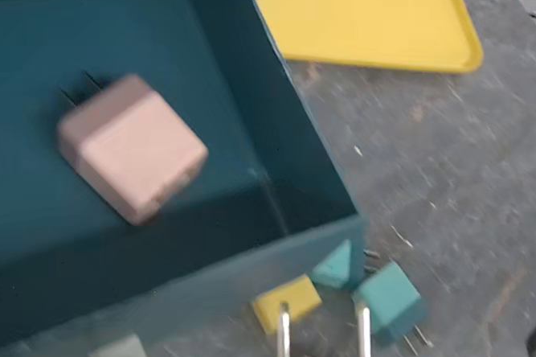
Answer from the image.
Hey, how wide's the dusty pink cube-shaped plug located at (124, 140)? Probably around 5 centimeters.
